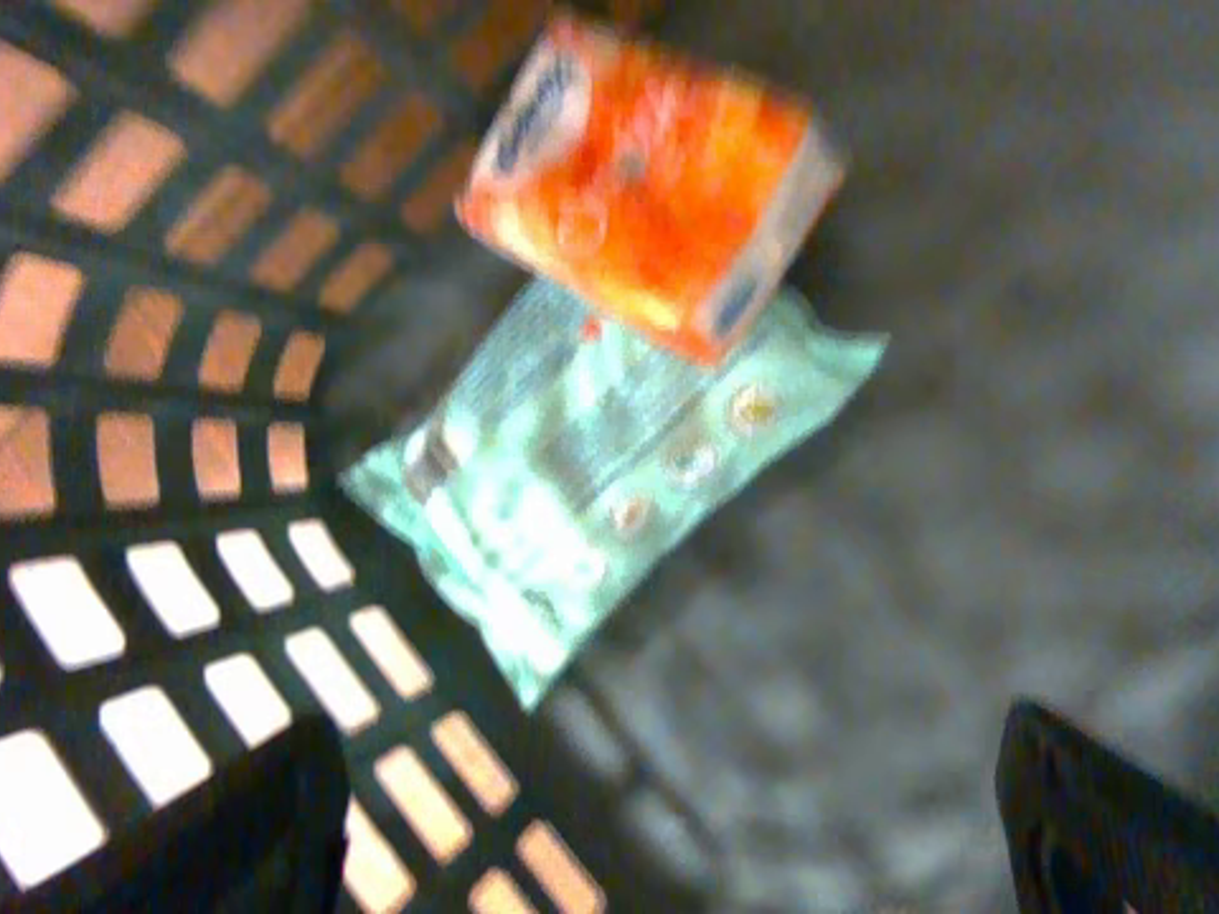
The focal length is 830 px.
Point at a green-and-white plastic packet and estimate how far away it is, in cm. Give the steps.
Location: (587, 445)
Opposite edges: (505, 316), (700, 519)
Size in the image = √((700 - 505)² + (519 - 316)²) = 281 px
Physical size ≈ 7.7 cm
Distance = focal length · physical size / size in the image = 830 · 7.7 / 281 = 22.7 cm
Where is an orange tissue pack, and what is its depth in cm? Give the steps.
Location: (656, 178)
Opposite edges: (511, 97), (790, 259)
Size in the image = √((790 - 511)² + (259 - 97)²) = 323 px
Physical size ≈ 7.5 cm
Distance = focal length · physical size / size in the image = 830 · 7.5 / 323 = 19.3 cm
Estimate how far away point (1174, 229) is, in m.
0.20
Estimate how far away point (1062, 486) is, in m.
0.21
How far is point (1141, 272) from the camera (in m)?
0.21
